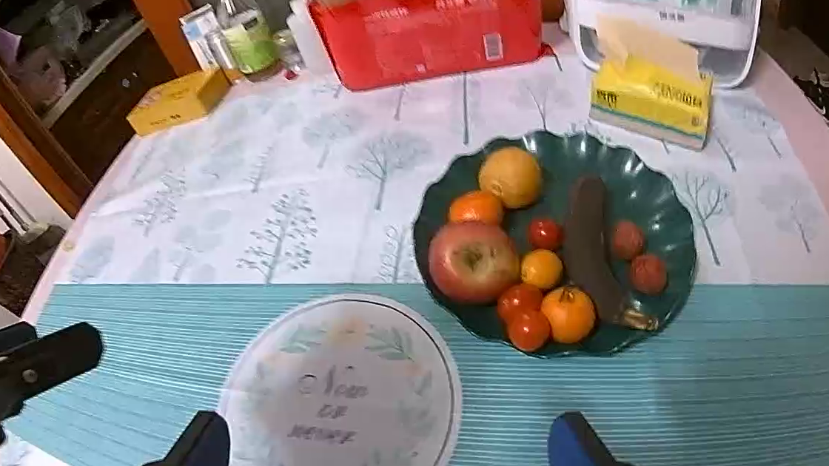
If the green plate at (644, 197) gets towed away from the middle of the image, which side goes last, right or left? left
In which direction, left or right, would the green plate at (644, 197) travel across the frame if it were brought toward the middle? left
